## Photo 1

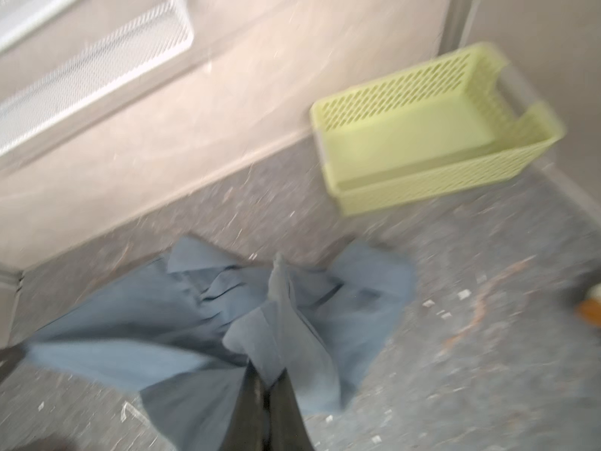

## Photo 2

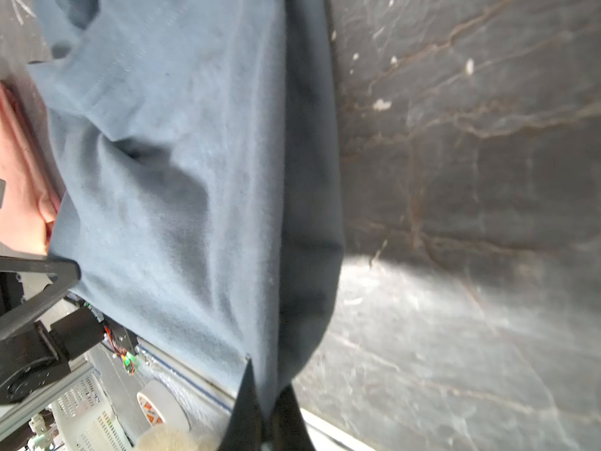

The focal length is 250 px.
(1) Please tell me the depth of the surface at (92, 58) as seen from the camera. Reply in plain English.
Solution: Roughly 12.4 cm.
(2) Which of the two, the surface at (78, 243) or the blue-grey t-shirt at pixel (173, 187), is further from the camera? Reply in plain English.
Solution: It's the surface at (78, 243).
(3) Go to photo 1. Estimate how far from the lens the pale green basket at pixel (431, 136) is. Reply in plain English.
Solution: Its depth is about 50.3 cm.
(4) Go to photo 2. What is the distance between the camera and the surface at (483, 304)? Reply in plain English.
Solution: Its depth is about 11.0 cm.
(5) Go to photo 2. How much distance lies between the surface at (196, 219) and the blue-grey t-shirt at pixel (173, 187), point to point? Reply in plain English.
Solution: approx 2.1 cm
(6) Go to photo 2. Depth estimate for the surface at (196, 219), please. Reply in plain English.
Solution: Close to 11.8 cm.
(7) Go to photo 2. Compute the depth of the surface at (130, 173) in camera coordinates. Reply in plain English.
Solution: Estimated at 13.3 cm.
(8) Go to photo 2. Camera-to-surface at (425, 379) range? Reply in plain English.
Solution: It's about 13.5 cm away.
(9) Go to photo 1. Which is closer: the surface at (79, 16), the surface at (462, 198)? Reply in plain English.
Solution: The surface at (79, 16), I think.
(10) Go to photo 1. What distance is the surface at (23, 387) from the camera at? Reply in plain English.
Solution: Roughly 45.1 cm.
